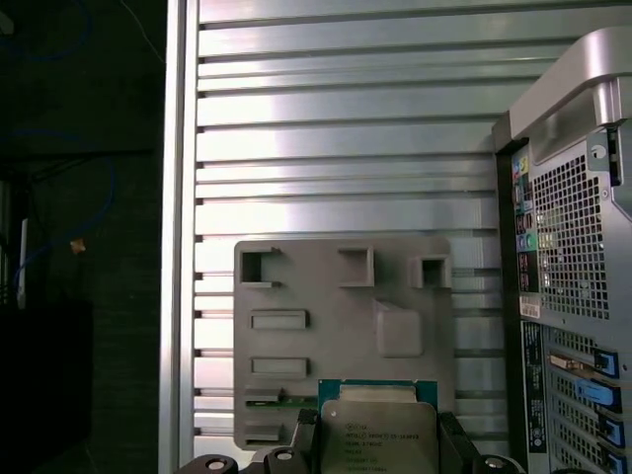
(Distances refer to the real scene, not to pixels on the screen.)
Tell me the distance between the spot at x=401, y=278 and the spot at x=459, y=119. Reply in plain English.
The actual distance between the spot at x=401, y=278 and the spot at x=459, y=119 is close to 6.9 in.
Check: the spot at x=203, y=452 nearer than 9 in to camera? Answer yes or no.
No.
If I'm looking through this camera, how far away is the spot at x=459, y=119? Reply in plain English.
The spot at x=459, y=119 lies at roughly 15.8 in from the camera.
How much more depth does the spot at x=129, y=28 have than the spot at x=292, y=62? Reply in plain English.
The range offset of the spot at x=129, y=28 beyond the spot at x=292, y=62 is 40.0 in.
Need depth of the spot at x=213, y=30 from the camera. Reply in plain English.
The camera sees the spot at x=213, y=30 at a depth of 17.0 in.
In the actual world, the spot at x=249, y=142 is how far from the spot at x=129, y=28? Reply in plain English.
The spot at x=249, y=142 and the spot at x=129, y=28 sit about 54.2 in from each other.
